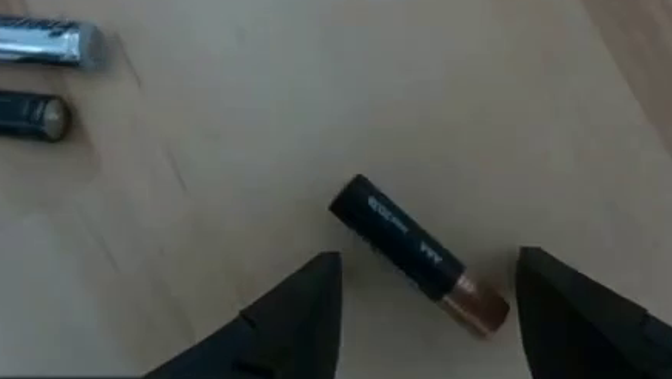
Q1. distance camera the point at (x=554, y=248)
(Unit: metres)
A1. 0.105 m or so.

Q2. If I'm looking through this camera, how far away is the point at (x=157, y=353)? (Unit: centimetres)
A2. 11.4 cm or so.

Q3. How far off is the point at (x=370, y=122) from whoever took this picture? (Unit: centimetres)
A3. The camera is 10.8 cm from the point at (x=370, y=122).

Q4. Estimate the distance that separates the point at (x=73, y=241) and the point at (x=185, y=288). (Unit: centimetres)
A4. About 2.7 cm.

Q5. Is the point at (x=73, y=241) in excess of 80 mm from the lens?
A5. yes

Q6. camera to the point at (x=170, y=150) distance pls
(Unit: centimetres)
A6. Somewhere near 11.2 cm.

